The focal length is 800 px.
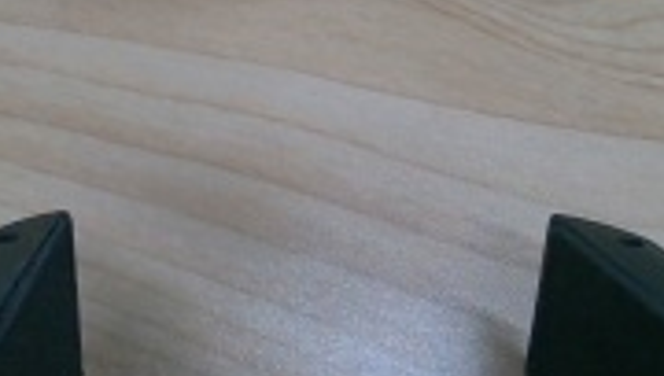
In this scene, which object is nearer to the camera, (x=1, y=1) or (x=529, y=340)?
(x=529, y=340)

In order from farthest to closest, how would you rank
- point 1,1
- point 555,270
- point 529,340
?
1. point 1,1
2. point 529,340
3. point 555,270

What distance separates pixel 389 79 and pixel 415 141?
0.01 metres

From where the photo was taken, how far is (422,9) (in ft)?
0.47

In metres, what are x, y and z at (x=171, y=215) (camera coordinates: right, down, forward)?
(-0.024, 0.004, 0.117)

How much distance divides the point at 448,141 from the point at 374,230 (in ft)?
0.07

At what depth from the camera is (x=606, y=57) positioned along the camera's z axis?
5.59 inches

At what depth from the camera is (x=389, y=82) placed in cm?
13.4

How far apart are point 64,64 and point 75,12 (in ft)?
0.04

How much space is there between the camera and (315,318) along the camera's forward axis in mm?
110

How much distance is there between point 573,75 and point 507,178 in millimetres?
25

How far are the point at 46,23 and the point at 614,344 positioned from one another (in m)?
0.10

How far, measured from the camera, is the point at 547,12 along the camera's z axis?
14.6 centimetres

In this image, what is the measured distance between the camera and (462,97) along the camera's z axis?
13.4cm

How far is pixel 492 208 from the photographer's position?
12.3 cm

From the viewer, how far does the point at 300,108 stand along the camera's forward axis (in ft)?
0.42

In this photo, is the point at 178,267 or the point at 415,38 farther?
the point at 415,38

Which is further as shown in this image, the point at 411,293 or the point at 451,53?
the point at 451,53

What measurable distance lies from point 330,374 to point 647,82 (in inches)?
2.93

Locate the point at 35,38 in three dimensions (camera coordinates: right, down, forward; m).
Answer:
(-0.050, -0.025, 0.133)

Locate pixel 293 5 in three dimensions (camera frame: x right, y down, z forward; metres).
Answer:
(-0.007, -0.031, 0.142)

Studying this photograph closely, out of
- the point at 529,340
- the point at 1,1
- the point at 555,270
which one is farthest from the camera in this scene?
the point at 1,1

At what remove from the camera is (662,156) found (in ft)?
0.43
